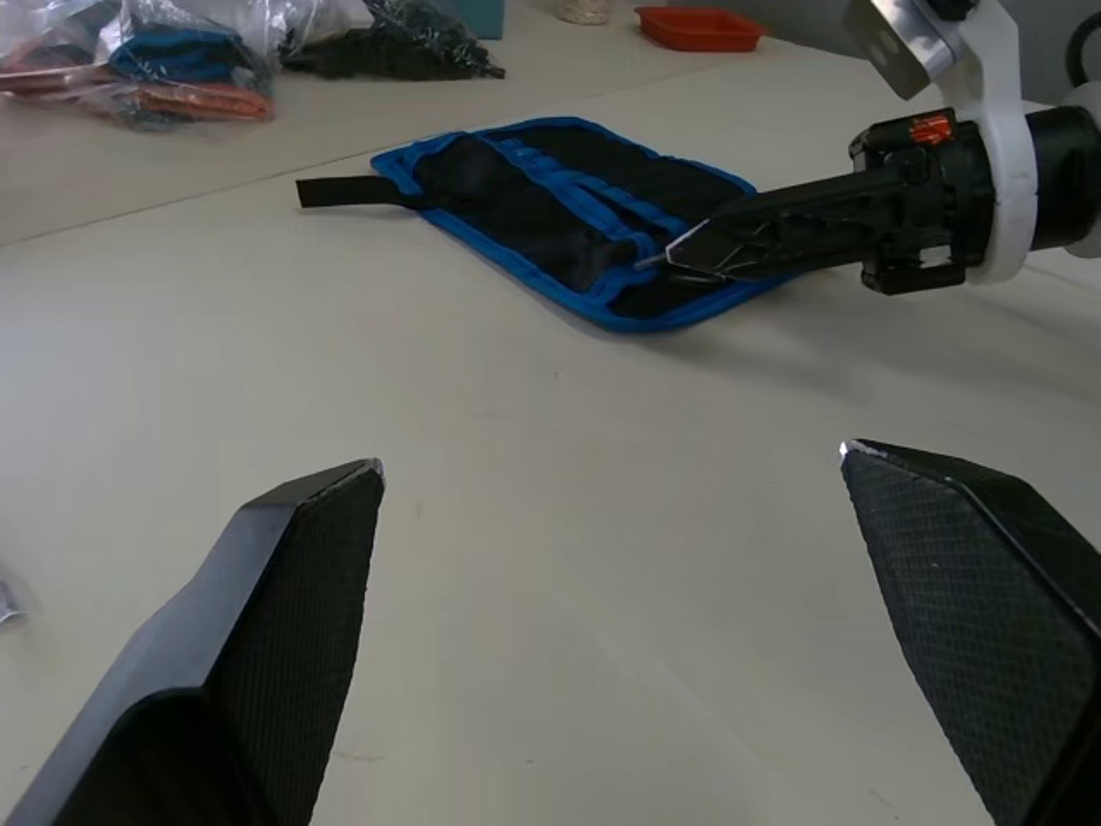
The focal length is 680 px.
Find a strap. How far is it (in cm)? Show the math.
Pixel: (351, 190)
Opposite edges: (298, 191), (401, 192)
Size in pixels = √((401 − 298)² + (192 − 191)²) = 103 px
Real size ≈ 4.9 cm
Depth = focal length × real size ÷ size in pixels = 680 × 4.9 ÷ 103 = 32.3 cm
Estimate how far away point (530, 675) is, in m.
0.15
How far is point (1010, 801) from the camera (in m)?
0.07
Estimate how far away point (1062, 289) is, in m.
0.33
